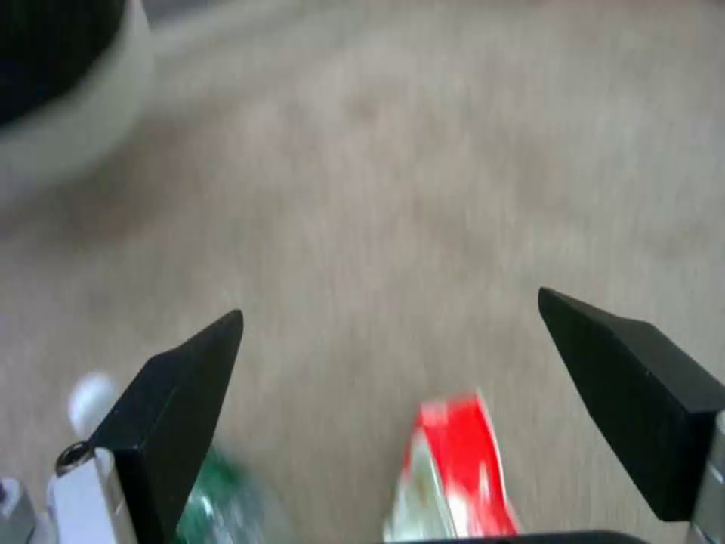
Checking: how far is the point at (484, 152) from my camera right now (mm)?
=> 483 mm
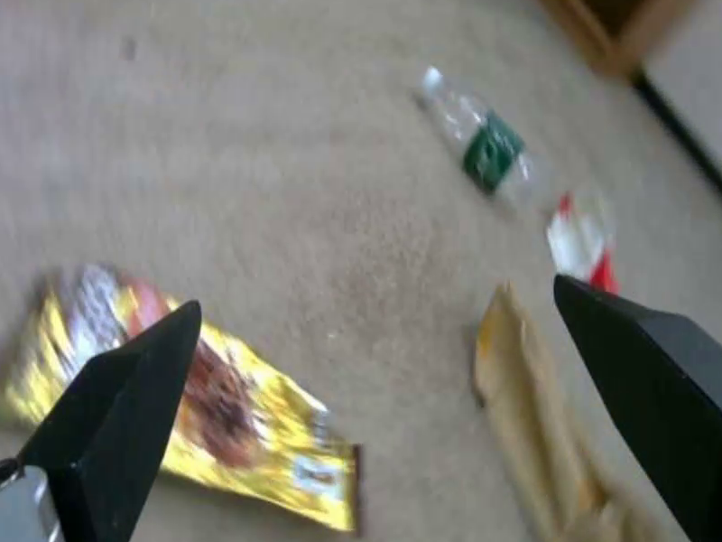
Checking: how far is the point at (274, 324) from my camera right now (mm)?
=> 324 mm
